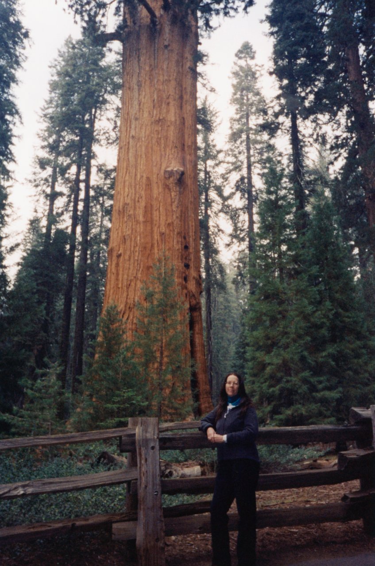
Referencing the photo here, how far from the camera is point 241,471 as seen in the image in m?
4.08

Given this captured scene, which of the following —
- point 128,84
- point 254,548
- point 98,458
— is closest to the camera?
point 254,548

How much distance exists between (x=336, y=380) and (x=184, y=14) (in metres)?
10.7

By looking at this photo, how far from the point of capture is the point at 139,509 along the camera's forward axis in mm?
4258

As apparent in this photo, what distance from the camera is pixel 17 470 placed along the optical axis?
607cm

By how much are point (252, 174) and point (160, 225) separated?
69.4 feet

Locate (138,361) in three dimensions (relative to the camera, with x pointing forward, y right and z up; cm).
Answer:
(838, -95, -153)

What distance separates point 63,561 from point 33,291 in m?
15.5

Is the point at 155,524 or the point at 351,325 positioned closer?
the point at 155,524

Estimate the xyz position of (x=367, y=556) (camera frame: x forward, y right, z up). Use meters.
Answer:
(4.66, 1.95, -2.97)

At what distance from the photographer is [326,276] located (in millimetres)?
13055

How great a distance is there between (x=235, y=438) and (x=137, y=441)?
1.04 meters

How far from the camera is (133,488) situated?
14.7 feet

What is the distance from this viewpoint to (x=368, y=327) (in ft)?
44.3

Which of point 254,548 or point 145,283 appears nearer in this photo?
point 254,548

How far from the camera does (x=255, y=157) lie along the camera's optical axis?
30062 millimetres

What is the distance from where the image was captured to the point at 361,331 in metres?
12.5

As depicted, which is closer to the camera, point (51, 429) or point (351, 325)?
point (51, 429)

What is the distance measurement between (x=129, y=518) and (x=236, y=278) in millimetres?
22858

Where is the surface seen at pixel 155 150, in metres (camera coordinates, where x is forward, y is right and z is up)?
(10.66, -0.80, 3.29)

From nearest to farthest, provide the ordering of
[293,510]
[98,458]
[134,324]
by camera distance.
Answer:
[293,510] → [98,458] → [134,324]

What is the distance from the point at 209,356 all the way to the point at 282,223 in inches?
656

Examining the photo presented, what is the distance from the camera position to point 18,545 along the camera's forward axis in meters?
4.36
